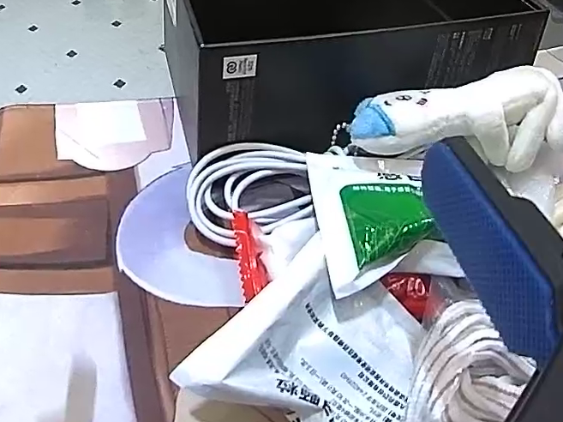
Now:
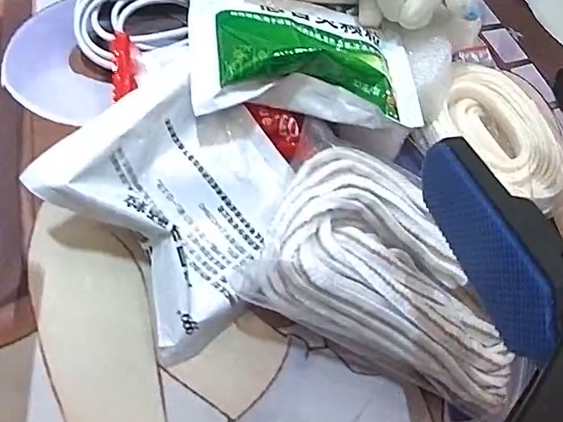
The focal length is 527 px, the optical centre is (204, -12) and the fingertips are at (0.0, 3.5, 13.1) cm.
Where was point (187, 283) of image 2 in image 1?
out of view
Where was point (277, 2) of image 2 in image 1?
[390, 165]
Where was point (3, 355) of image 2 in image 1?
out of view
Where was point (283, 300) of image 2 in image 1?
out of view
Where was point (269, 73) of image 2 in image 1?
[401, 247]
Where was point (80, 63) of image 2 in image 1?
[196, 241]
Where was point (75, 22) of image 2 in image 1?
[189, 202]
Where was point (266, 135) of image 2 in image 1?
[396, 299]
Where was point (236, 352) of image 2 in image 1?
out of view
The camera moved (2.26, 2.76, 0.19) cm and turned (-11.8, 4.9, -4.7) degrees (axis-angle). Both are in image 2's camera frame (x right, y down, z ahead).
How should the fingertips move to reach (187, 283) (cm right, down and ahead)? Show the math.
Match in image 1: out of view, so can't triangulate
Depth by eye ≈ 12.7 cm
Right of the camera ≈ -0.5 cm
Down from the camera ≈ 8.0 cm
Offset = (right, down, depth) − fingertips = (-0.5, 8.0, 12.7) − (0.0, 3.5, 13.1) = (-0.5, 4.5, -0.4) cm
Between the fingers? no
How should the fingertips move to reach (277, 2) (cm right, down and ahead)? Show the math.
Match in image 1: (390, 165)
Lens distortion: too large to triangulate
Depth by eye ≈ 19.2 cm
Right of the camera = (x − centre x) × depth / focal length = (277 − 204) × 19.2 / 527 = 2.7 cm
Down from the camera = (y − centre y) × depth / focal length = (2 − (-12)) × 19.2 / 527 = 0.5 cm
Offset = (right, down, depth) − fingertips = (2.7, 0.5, 19.2) − (0.0, 3.5, 13.1) = (2.7, -3.0, 6.1) cm
Between the fingers? no
